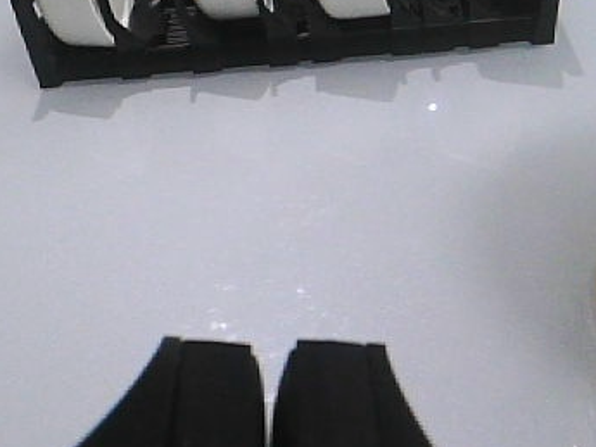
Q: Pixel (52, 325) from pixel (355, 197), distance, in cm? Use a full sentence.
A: In the real scene, pixel (52, 325) and pixel (355, 197) are separated by 20.3 cm, point to point.
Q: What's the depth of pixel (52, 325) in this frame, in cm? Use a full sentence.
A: From the lens, pixel (52, 325) is about 48.9 cm away.
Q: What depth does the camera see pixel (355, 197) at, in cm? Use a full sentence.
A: From the lens, pixel (355, 197) is about 54.6 cm away.
